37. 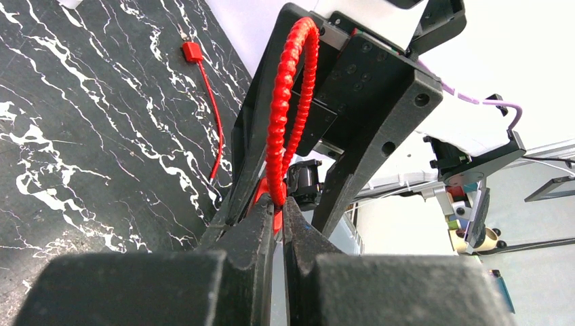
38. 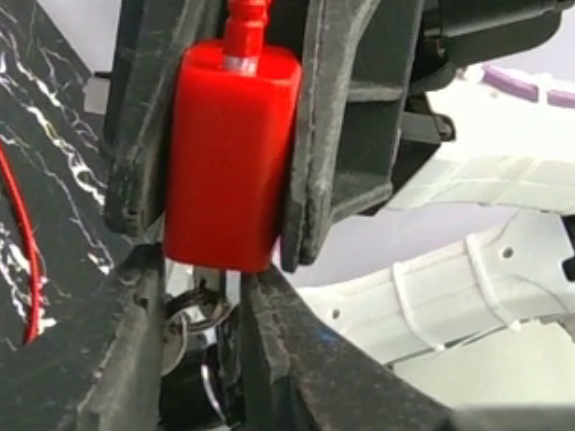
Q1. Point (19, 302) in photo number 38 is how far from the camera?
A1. 546 millimetres.

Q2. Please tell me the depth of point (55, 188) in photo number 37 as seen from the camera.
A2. 307 millimetres.

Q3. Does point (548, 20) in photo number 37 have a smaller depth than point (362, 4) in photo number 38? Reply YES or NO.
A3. NO.

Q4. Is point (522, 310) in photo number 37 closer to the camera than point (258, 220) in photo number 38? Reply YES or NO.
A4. NO.

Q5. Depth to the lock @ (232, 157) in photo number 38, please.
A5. 118 millimetres.

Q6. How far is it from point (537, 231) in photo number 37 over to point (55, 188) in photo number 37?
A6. 3300 millimetres.

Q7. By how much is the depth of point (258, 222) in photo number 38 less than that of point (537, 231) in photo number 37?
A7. 2359 millimetres.

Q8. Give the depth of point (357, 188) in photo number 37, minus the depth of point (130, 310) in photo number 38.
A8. 69 millimetres.

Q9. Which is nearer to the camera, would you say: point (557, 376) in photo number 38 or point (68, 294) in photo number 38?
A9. Point (68, 294) in photo number 38.

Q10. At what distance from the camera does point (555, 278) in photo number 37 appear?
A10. 2156 millimetres.

